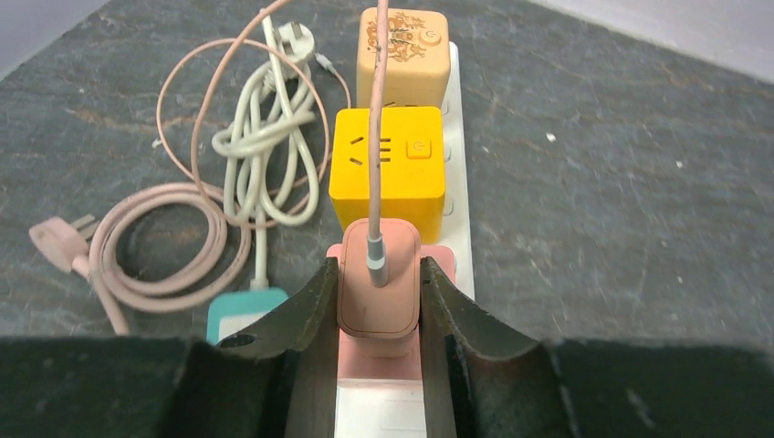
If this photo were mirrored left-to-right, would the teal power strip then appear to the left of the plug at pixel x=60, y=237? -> Yes.
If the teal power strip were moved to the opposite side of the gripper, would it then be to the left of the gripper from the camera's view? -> No.
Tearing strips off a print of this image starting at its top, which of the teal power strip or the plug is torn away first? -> The plug.
